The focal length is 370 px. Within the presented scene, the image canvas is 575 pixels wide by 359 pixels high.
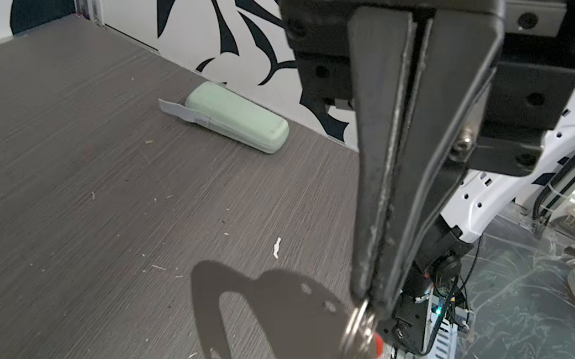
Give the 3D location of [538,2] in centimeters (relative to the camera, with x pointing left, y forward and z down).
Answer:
(-7.6, 10.2, -5.1)

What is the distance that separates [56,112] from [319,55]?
613 mm

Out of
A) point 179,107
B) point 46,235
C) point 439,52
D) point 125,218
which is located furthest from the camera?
point 179,107

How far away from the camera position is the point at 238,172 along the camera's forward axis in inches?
24.77

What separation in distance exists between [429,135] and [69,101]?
686 mm

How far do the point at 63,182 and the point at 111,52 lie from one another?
325 millimetres

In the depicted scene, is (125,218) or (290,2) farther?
(125,218)

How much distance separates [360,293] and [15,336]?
0.445 metres

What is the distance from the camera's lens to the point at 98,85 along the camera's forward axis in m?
0.705

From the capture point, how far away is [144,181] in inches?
22.85

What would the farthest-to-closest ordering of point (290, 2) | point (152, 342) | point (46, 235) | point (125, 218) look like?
point (125, 218) → point (46, 235) → point (152, 342) → point (290, 2)

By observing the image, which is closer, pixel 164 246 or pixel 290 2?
pixel 290 2

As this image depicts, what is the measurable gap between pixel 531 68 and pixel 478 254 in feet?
1.862

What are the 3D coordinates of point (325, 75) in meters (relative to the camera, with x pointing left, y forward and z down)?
(-0.017, 0.154, -0.040)

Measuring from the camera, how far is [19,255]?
47.4 centimetres

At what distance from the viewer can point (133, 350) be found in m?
0.421

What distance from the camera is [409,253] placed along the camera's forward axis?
0.093 metres

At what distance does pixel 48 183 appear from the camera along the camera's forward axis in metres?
0.547

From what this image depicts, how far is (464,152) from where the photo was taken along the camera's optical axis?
0.374 ft

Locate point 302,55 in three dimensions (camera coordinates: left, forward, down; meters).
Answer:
(-0.007, 0.145, -0.044)

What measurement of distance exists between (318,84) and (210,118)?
20.65 inches

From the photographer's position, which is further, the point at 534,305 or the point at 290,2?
the point at 534,305

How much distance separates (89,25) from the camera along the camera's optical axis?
2.700ft
